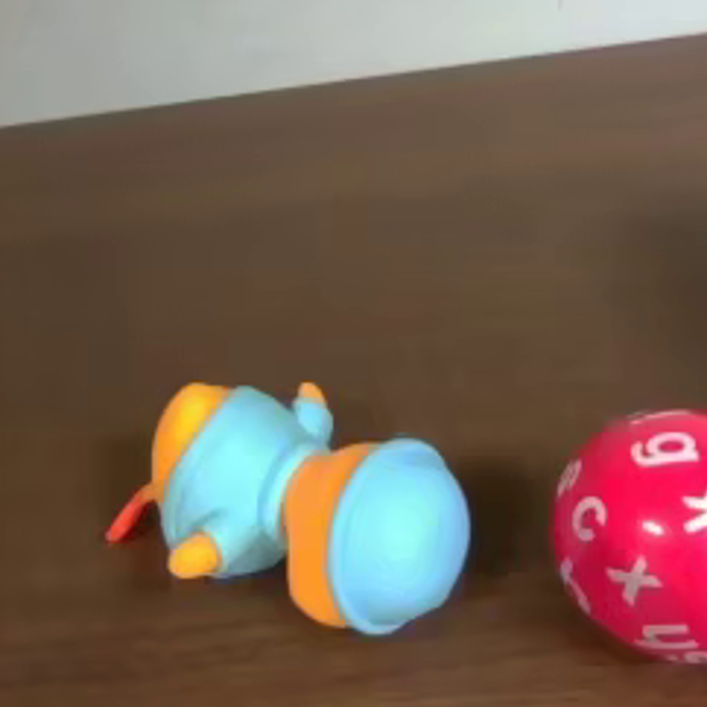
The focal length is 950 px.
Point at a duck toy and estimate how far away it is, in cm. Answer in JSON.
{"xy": [354, 512], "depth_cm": 25.5}
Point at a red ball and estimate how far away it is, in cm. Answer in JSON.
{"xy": [655, 483], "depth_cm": 23.3}
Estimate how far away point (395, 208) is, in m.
0.476
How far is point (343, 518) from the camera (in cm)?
25.4
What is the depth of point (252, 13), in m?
0.602
